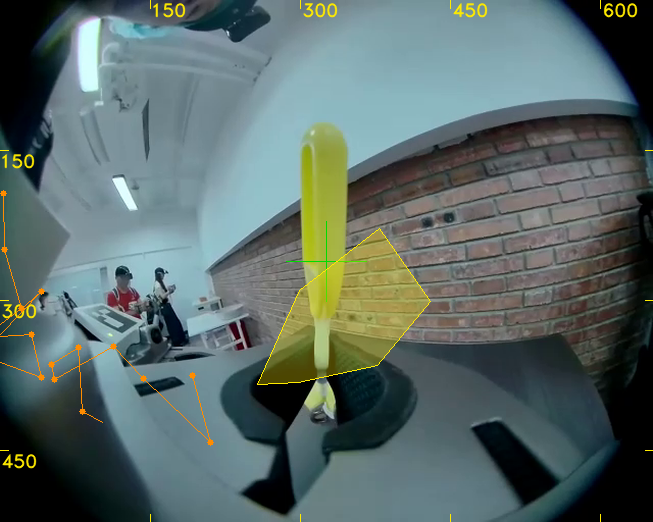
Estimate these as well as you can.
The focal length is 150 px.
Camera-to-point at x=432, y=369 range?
Looks like 0.360 metres.

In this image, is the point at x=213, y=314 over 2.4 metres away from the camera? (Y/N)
N

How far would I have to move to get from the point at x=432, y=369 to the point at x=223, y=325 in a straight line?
About 1.486 metres.

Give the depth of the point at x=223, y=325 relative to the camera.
Roughly 1.141 metres.

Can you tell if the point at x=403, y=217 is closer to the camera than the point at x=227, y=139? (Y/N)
Y

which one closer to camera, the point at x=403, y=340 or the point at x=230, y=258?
The point at x=403, y=340 is closer to the camera.

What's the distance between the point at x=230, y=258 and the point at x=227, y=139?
It's about 1.416 metres.

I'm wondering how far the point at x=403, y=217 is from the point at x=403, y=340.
Approximately 0.484 metres.

